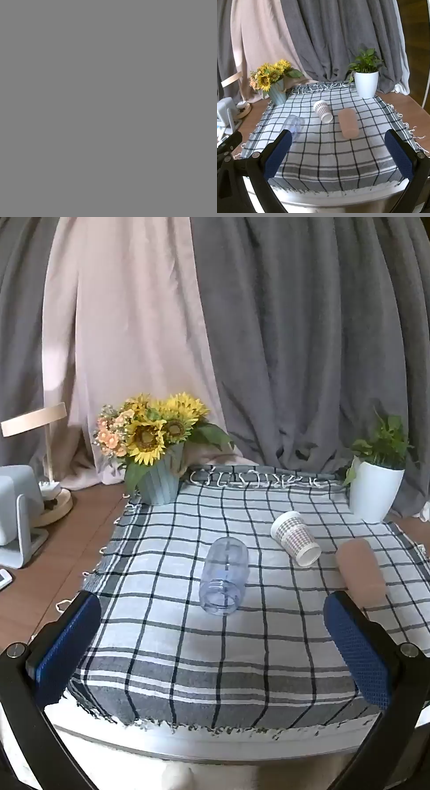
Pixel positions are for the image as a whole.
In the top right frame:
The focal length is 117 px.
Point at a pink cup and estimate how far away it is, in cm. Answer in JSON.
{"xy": [348, 123], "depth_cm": 41.2}
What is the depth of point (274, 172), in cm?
6.9
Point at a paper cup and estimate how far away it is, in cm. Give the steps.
Position in the image: (323, 111)
Edge pixels: (317, 101), (329, 122)
Apparent span = √((329 - 317)² + (122 - 101)²) = 24 px
Physical span ≈ 11.2 cm
Distance from the camera = focal length · physical span / apparent span = 117 · 11.2 / 24 = 54.6 cm
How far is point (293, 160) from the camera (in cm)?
33.8
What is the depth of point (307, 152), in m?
0.370
